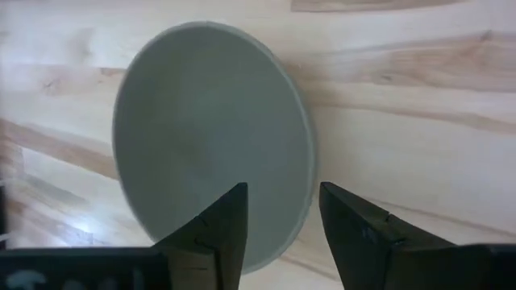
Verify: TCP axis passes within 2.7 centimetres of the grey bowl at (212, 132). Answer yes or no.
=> no
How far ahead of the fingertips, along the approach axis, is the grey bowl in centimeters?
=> 9.6 centimetres
